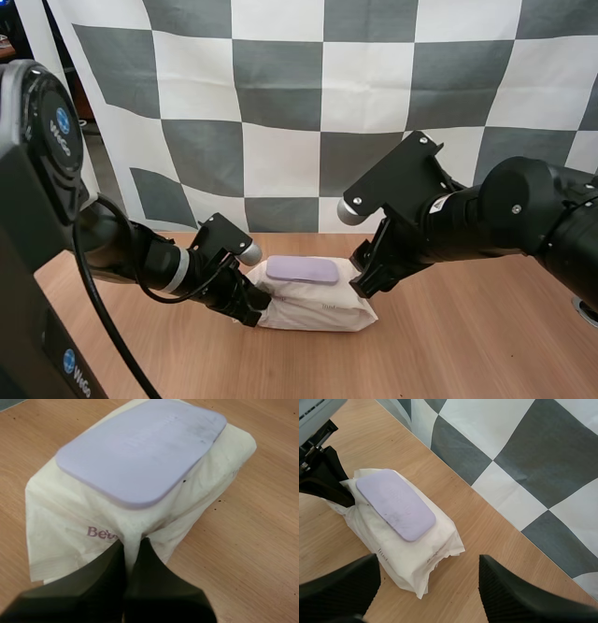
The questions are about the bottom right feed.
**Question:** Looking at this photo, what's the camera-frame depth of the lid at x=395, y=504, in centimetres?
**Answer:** 25.4 centimetres

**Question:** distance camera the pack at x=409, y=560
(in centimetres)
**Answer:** 23.6 centimetres

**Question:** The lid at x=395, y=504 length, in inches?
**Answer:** 4.6 inches

